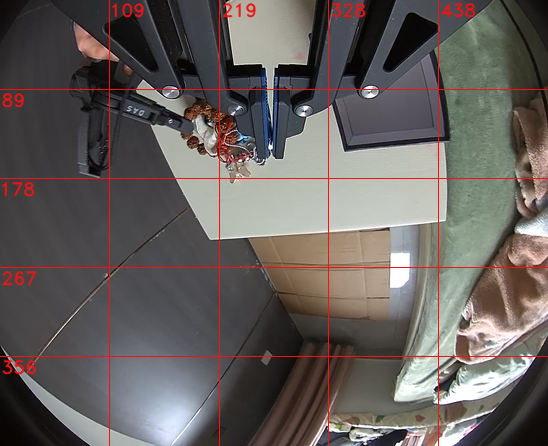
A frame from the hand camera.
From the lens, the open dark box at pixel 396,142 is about 0.158 metres away.
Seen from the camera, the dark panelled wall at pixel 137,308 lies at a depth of 0.554 metres.
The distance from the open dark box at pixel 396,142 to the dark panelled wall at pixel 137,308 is 0.809 metres.
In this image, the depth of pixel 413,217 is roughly 0.235 metres.
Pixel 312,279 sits 1.069 metres from the camera.
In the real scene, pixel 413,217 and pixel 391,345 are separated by 1.480 metres, point to point.
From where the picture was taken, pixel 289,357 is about 1.312 metres away.
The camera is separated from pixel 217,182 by 0.352 metres.
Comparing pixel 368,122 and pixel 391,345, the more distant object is pixel 391,345.
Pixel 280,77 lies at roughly 0.066 metres from the camera.
